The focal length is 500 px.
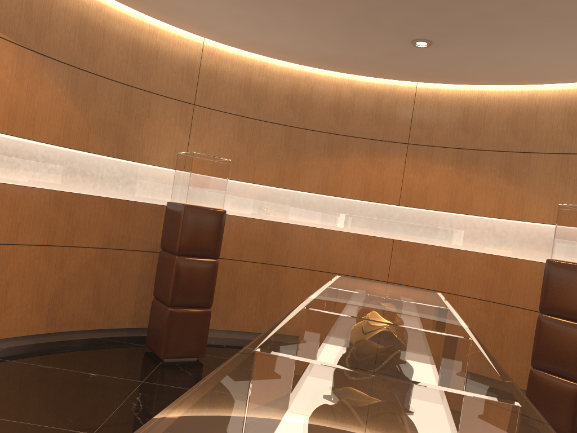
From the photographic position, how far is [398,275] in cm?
592

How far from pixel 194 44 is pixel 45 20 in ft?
5.19

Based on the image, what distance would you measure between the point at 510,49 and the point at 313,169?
2.47 meters

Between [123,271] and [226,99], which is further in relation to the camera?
[226,99]

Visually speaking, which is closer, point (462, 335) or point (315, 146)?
point (462, 335)

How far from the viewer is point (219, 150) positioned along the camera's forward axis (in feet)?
18.7

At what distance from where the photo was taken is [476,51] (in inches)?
184

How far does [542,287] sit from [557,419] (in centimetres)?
110

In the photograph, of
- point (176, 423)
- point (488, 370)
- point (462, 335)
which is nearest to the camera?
point (176, 423)

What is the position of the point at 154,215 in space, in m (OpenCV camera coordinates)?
(-1.44, -0.01, 5.37)

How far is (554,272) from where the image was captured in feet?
14.3

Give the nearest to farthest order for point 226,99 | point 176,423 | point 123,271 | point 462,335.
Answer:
point 176,423, point 462,335, point 123,271, point 226,99

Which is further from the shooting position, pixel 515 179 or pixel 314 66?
pixel 314 66

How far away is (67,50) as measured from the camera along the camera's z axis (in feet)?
14.9

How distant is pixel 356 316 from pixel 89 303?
402 cm

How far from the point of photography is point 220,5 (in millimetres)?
4488

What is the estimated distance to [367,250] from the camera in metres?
6.00

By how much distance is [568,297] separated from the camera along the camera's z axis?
424 centimetres

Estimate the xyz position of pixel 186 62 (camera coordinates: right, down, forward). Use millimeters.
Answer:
(-1107, -1671, 5439)

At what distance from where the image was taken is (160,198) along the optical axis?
5401 mm

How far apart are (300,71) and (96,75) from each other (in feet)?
7.67

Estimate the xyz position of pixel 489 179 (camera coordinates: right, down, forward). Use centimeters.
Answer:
(226, -42, 560)

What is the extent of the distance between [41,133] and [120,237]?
129 cm
